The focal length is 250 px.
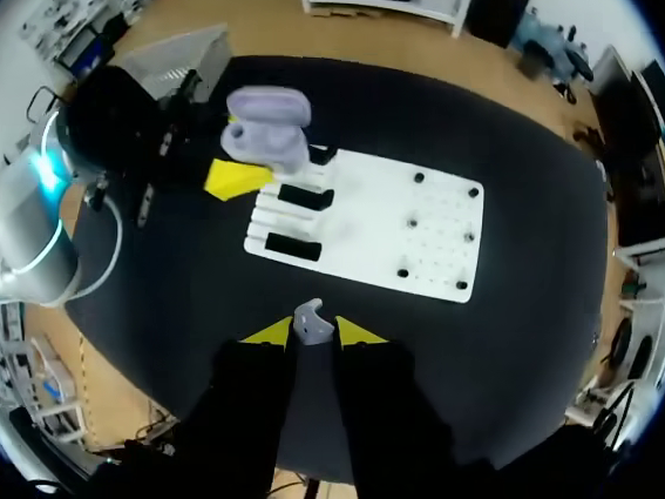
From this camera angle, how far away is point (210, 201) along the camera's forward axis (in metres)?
0.32

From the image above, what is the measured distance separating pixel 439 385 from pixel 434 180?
275mm

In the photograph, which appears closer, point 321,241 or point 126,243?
point 321,241

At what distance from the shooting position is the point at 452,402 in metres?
0.27

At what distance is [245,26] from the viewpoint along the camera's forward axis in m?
1.25

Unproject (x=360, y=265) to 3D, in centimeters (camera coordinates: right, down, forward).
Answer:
(3.3, 2.0, 29.4)

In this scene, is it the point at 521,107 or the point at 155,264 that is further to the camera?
the point at 521,107

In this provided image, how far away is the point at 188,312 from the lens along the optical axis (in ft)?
1.01

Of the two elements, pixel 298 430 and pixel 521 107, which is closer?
pixel 298 430

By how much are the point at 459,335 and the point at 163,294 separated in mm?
423

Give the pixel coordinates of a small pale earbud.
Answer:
(307, 319)

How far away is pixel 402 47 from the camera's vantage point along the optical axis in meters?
1.15

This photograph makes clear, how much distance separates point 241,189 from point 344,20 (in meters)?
1.91

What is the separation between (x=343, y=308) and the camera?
0.971 feet

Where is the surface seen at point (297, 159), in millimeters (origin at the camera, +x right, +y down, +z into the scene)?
(-20, -51, 134)

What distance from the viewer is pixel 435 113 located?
312 mm

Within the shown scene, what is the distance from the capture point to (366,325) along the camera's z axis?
0.29 meters

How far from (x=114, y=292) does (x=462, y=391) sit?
0.59 meters
